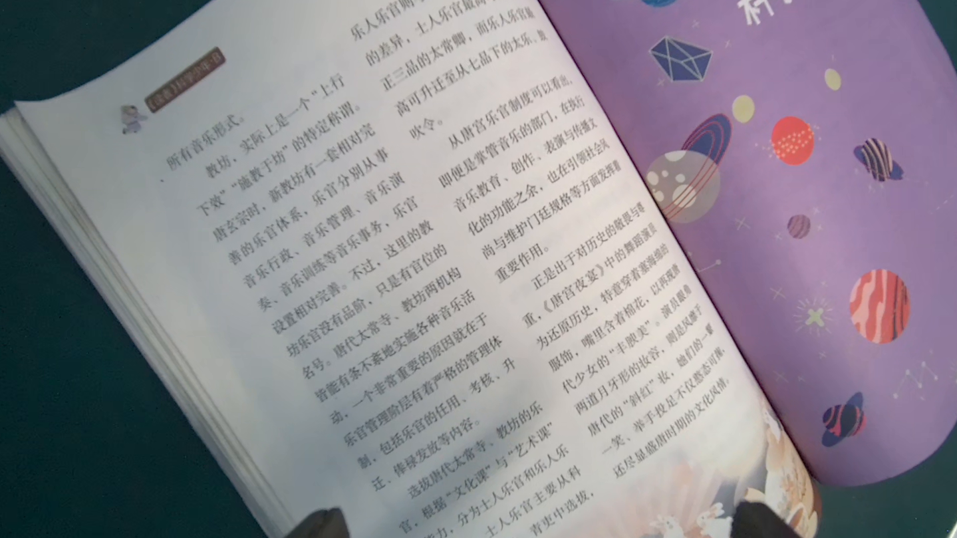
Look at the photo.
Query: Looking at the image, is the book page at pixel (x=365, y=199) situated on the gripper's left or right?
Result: Left.
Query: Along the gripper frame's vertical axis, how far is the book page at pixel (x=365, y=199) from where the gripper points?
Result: 0.035 metres up.
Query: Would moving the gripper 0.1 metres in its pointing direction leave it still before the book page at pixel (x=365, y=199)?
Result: no
